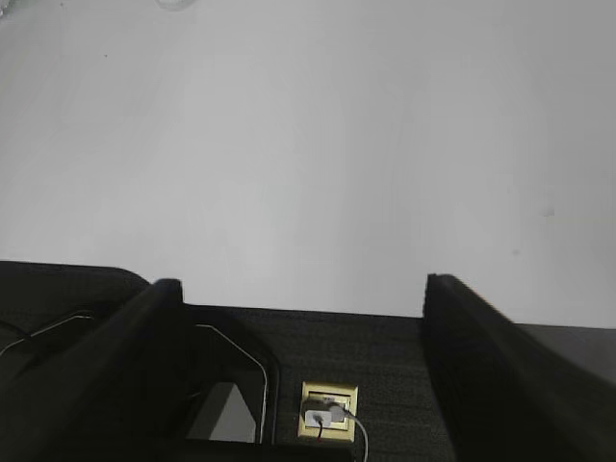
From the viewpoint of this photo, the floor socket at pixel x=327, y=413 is 917mm away.
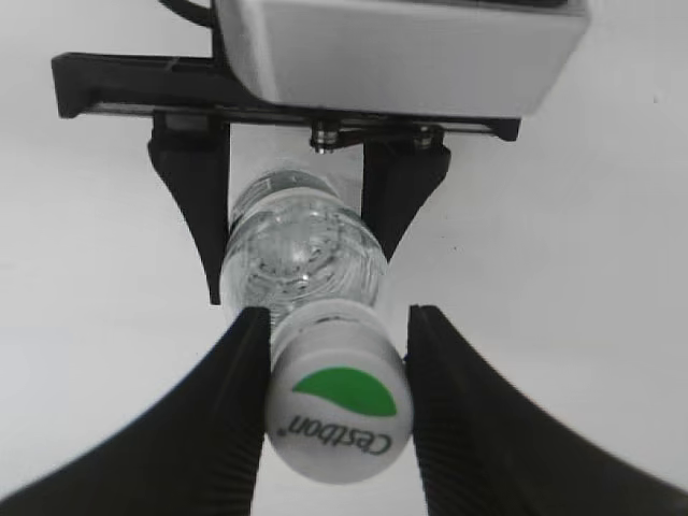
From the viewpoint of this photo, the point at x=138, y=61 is 170mm away.
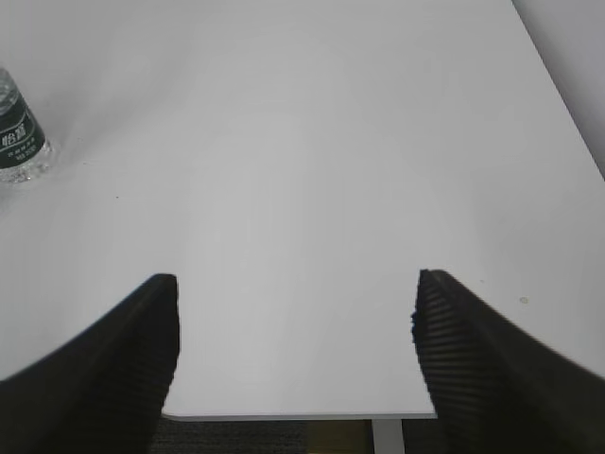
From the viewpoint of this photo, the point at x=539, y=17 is 635mm away.
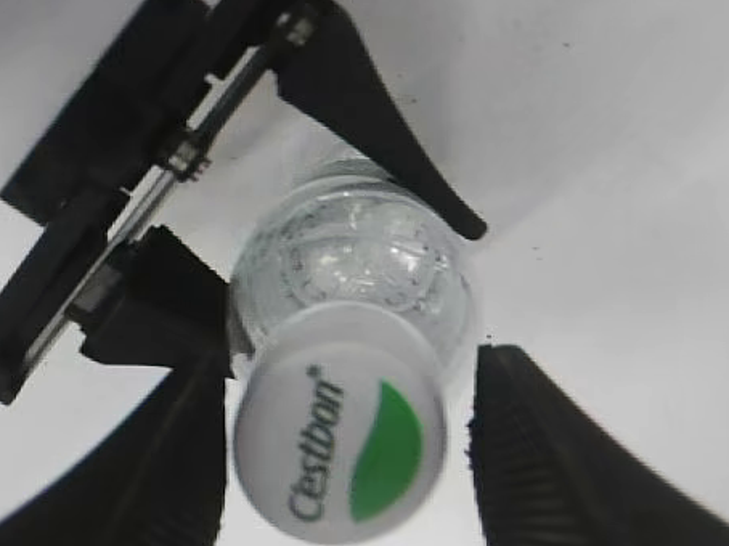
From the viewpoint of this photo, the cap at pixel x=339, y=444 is 107mm away.
